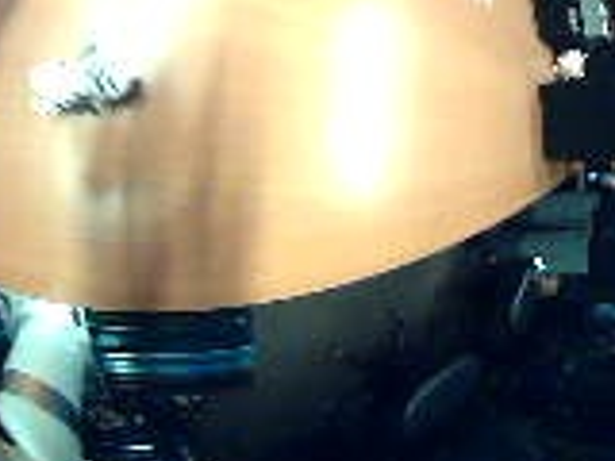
[INFO] the surface at (147, 247) observed depth: 34 cm
[INFO] viewer distance to the surface at (501, 213): 72 cm
[INFO] the surface at (297, 17) camera depth: 32 cm
[INFO] closest between the surface at (382, 128) and the surface at (409, 255): the surface at (382, 128)
[INFO] which farther the surface at (109, 105) vs the surface at (547, 71): the surface at (547, 71)
[INFO] estimated 3D distance, the surface at (297, 17) to the surface at (547, 71): 113 cm
